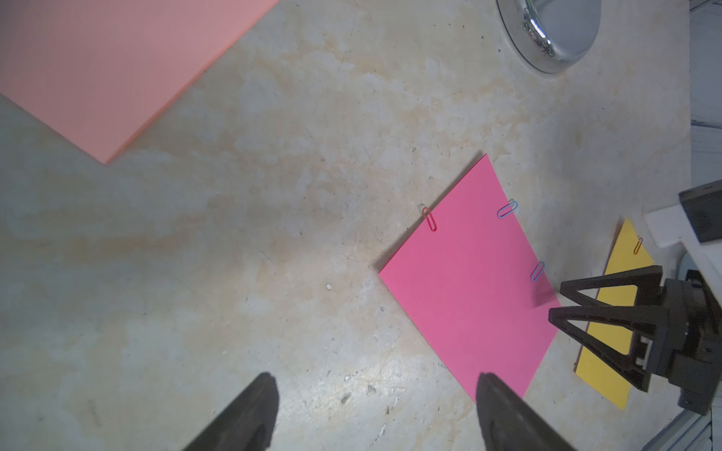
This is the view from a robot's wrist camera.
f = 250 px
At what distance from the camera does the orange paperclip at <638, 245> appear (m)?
0.354
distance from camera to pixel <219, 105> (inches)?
5.6
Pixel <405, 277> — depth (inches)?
7.7
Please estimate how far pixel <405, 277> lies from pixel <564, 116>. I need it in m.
0.262
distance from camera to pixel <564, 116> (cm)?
28.2
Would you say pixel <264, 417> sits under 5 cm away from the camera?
no
